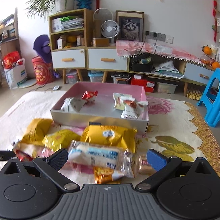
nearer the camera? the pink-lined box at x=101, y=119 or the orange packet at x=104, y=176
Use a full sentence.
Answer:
Between the orange packet at x=104, y=176 and the pink-lined box at x=101, y=119, the nearer to the camera turns out to be the orange packet.
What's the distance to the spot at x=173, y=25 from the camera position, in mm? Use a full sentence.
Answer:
The spot at x=173, y=25 lies at roughly 993 millimetres from the camera.
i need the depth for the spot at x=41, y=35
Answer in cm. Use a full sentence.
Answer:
The distance between the lens and the spot at x=41, y=35 is 106.8 centimetres.
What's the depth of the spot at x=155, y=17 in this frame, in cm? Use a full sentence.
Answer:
The z-distance from the camera to the spot at x=155, y=17 is 98.7 centimetres.
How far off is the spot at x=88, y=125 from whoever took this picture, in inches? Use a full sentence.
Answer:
The distance from the camera to the spot at x=88, y=125 is 12.3 inches.
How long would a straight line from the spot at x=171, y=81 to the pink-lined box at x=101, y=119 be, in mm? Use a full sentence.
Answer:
A straight line from the spot at x=171, y=81 to the pink-lined box at x=101, y=119 would be 1076 millimetres long.
